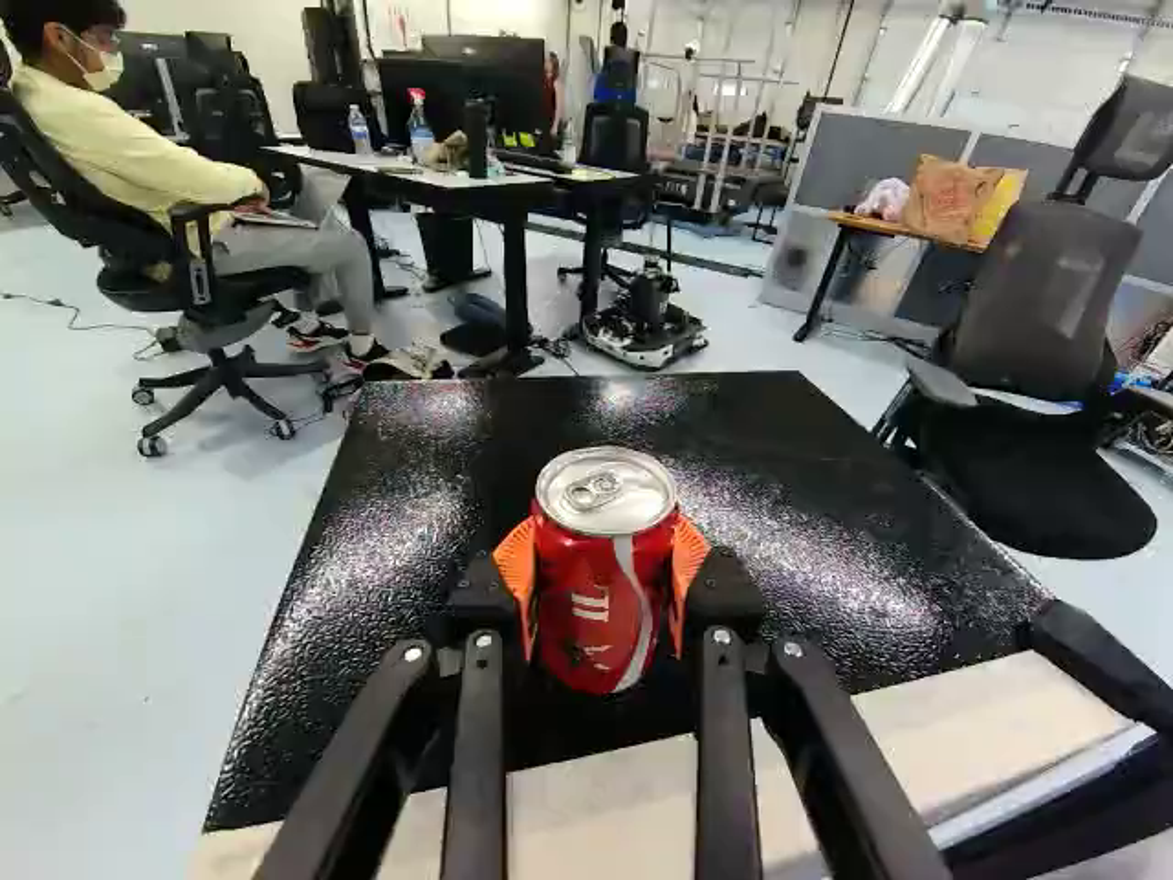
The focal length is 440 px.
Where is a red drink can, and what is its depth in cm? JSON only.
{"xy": [600, 594], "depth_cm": 17.1}
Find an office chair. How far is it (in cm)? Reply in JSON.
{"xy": [1045, 303], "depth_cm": 106.1}
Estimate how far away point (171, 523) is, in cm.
122.0
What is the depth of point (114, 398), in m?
1.65
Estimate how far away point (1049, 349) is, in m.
1.09
